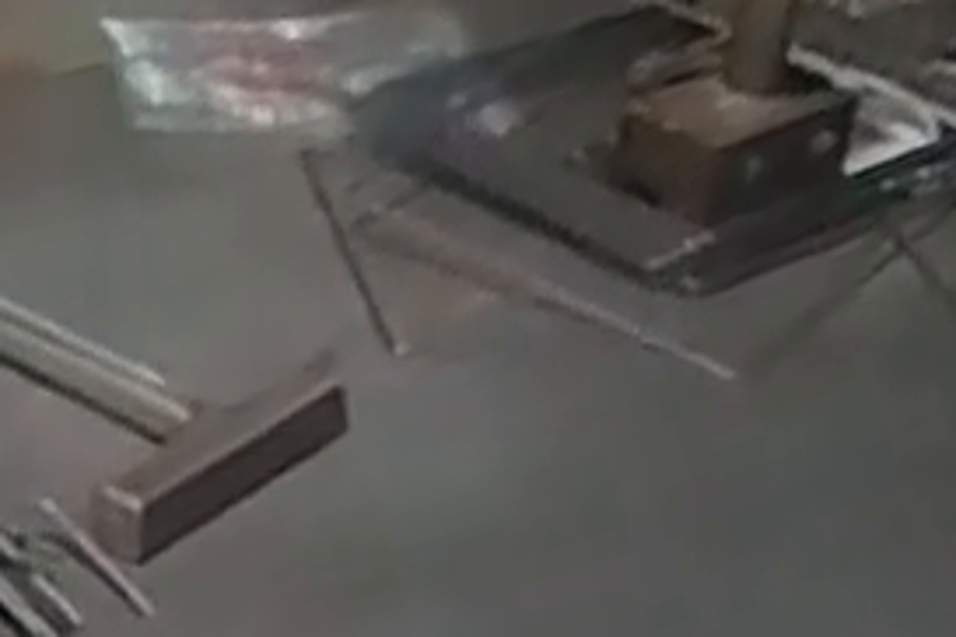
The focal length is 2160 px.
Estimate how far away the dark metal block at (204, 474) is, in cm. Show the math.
Edges: (95, 538), (343, 380)
Actual size ≈ 9.8 cm
Size in the image = √((343 − 95)² + (538 − 380)²) = 294 px
Depth = focal length × actual size ÷ size in the image = 2160 × 9.8 ÷ 294 = 72.0 cm
